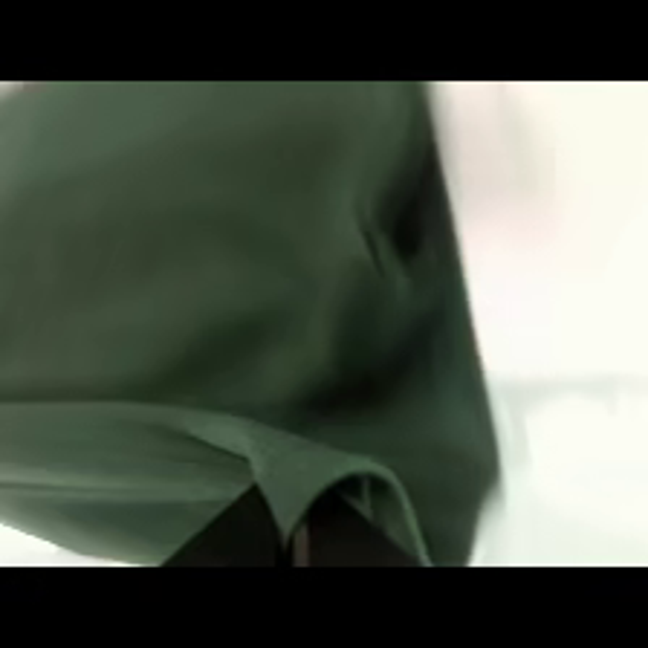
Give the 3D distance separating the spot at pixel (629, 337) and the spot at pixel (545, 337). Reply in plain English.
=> In the real scene, the spot at pixel (629, 337) and the spot at pixel (545, 337) are separated by 22 mm, point to point.
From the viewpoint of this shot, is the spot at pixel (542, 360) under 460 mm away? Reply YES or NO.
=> YES
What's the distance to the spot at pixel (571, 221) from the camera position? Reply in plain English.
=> In this image, the depth of the spot at pixel (571, 221) is roughly 182 mm.
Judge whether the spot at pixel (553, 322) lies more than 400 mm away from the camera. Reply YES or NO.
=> NO
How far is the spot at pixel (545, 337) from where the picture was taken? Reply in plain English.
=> The distance from the camera to the spot at pixel (545, 337) comes out to 198 mm.
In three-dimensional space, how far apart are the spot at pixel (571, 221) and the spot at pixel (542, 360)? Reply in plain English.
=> Taking depth into account, the spot at pixel (571, 221) and the spot at pixel (542, 360) are 43 mm apart.
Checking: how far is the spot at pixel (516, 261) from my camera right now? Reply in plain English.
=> The spot at pixel (516, 261) appears at a camera distance of 195 mm.
